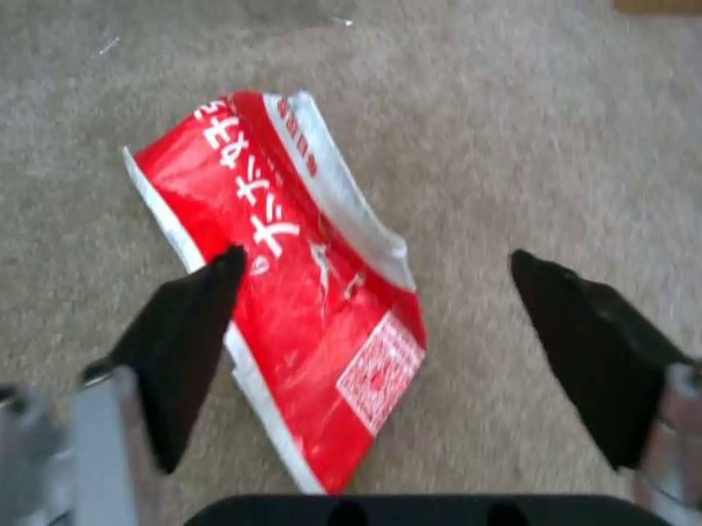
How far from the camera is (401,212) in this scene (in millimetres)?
227

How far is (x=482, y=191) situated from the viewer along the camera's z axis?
25.2 cm

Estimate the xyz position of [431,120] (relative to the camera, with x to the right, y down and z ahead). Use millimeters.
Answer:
(60, -82, 267)

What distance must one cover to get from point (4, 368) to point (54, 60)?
0.137 m

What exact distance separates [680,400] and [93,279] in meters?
0.209

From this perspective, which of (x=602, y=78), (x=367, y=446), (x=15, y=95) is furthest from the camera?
(x=602, y=78)

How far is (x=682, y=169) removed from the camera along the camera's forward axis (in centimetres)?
32.7

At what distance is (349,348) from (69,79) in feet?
0.651

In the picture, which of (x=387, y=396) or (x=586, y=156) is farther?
(x=586, y=156)

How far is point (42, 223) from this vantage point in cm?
17.0

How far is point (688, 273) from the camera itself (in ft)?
0.899

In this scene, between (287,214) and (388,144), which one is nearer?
(287,214)

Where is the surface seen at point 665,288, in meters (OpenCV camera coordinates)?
(0.233, 0.013, 0.261)

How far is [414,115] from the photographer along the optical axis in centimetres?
26.3

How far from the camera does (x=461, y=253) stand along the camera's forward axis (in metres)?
0.227

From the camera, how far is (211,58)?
0.234 metres

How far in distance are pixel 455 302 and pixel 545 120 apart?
17.6 centimetres
